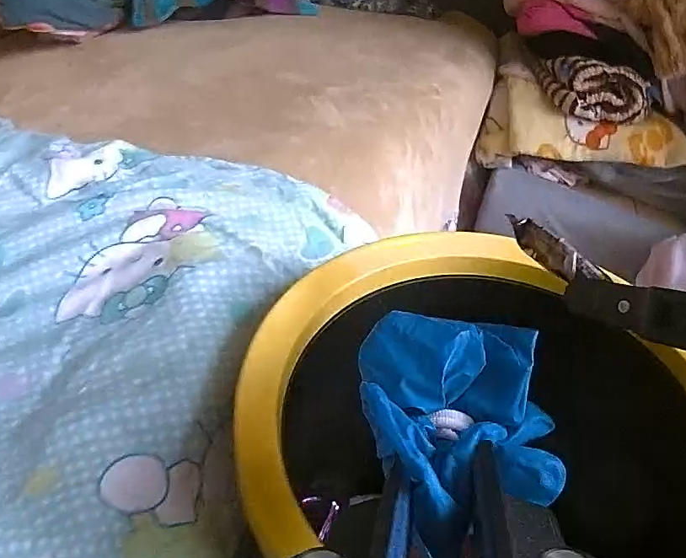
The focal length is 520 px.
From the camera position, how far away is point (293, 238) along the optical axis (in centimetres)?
35.7

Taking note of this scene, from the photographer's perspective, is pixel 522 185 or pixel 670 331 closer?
pixel 670 331

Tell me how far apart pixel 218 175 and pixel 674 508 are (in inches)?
15.13

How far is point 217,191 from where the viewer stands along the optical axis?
362 mm

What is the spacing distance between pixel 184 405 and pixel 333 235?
0.192 meters

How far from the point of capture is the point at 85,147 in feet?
1.325

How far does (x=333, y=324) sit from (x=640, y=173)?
820 mm

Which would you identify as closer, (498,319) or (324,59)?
(498,319)

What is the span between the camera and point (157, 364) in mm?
237

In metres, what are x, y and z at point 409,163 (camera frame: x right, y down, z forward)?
(0.068, -0.125, 0.549)

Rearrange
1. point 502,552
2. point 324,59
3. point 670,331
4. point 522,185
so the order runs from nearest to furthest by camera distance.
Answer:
point 502,552, point 670,331, point 324,59, point 522,185

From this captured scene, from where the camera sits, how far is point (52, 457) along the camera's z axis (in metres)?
0.190

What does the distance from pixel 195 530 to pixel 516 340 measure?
0.156 meters

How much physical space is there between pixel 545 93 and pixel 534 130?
7.9 centimetres

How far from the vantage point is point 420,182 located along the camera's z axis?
57.9 cm

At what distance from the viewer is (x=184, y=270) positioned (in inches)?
11.28

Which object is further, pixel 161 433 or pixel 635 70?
pixel 635 70

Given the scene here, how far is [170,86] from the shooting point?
0.625m

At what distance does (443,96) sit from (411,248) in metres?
0.477

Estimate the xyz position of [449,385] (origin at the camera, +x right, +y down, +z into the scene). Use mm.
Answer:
(26, 26, 125)

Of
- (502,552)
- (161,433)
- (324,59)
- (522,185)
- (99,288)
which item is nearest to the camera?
(502,552)

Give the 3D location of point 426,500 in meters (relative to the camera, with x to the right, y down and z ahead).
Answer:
(0.017, 0.047, 0.102)

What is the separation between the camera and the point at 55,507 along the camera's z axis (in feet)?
0.561
